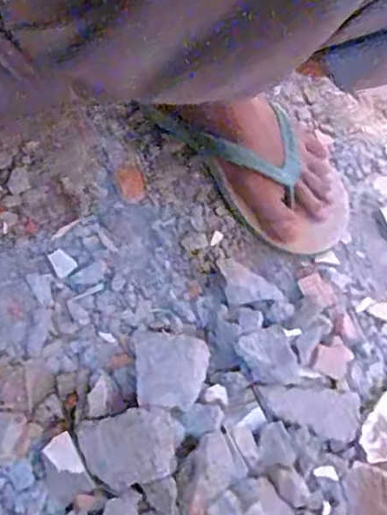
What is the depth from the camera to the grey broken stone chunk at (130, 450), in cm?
44.8
